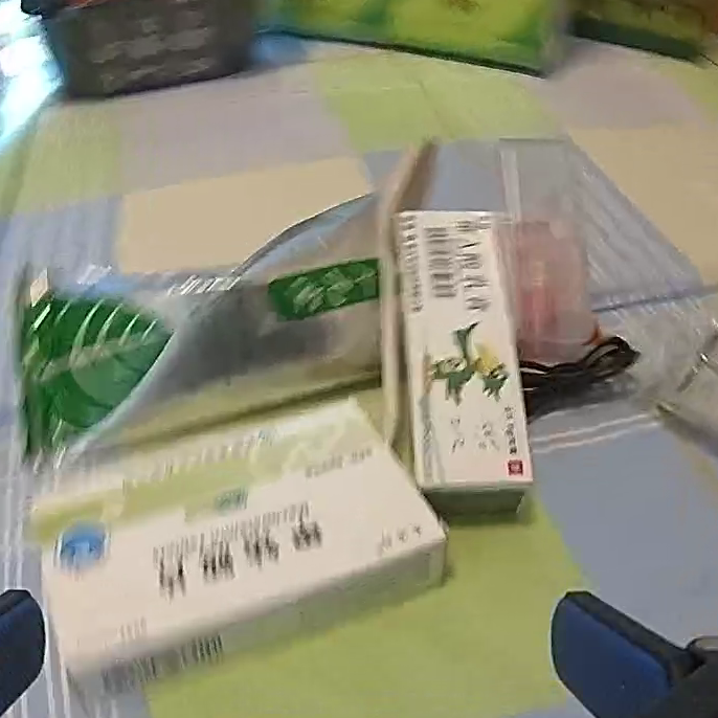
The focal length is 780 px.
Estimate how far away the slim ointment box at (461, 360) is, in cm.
28.6
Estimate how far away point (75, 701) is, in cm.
22.2
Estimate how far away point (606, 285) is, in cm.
35.7
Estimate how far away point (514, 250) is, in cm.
29.2
